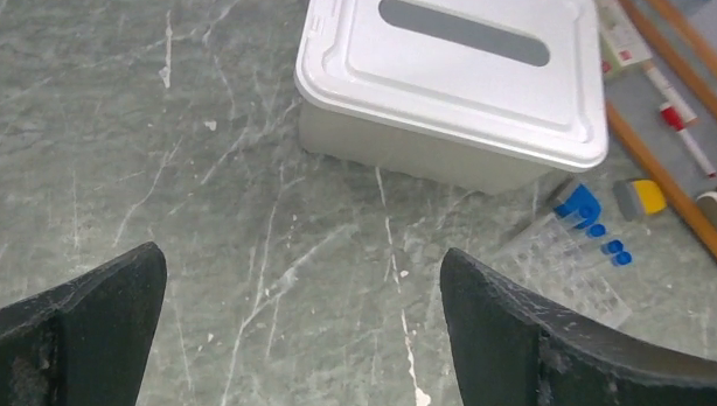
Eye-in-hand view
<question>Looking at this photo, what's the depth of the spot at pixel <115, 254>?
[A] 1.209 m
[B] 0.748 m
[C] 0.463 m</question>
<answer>C</answer>
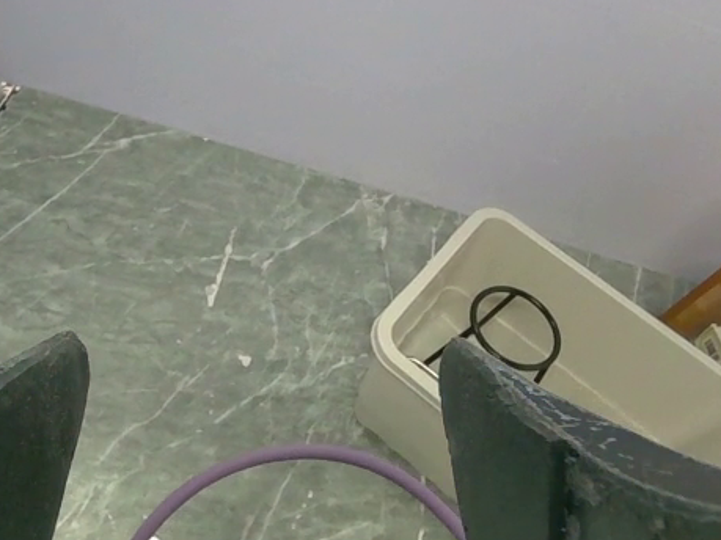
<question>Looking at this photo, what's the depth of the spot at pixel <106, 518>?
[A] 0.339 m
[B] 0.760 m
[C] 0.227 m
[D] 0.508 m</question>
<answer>D</answer>
